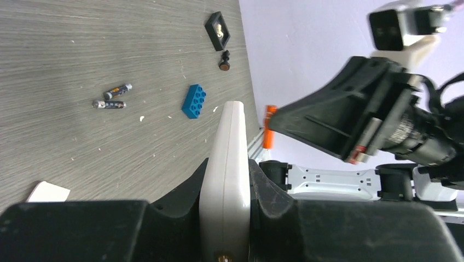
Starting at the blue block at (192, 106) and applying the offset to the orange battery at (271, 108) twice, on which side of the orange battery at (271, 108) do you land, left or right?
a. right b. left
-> a. right
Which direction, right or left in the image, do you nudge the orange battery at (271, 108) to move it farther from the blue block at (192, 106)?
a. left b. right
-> b. right
